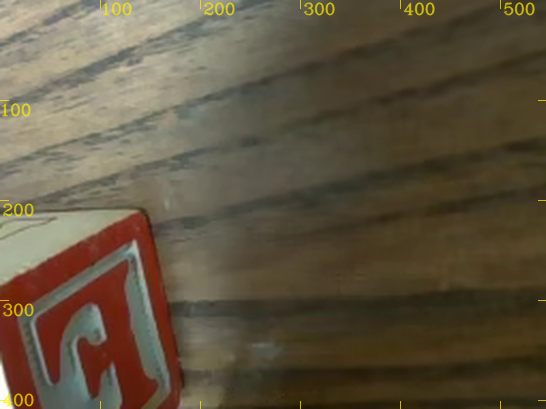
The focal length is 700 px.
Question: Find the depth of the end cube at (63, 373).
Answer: 3.0 inches.

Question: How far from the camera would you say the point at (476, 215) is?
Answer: 3.1 inches.

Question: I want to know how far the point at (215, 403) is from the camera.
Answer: 3.9 inches.

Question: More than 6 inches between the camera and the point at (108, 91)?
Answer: No.

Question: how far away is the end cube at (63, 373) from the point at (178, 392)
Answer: 0.9 inches.

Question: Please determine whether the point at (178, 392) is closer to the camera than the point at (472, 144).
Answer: No.

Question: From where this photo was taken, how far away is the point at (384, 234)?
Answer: 3.2 inches.

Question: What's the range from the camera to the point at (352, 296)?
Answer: 3.4 inches.

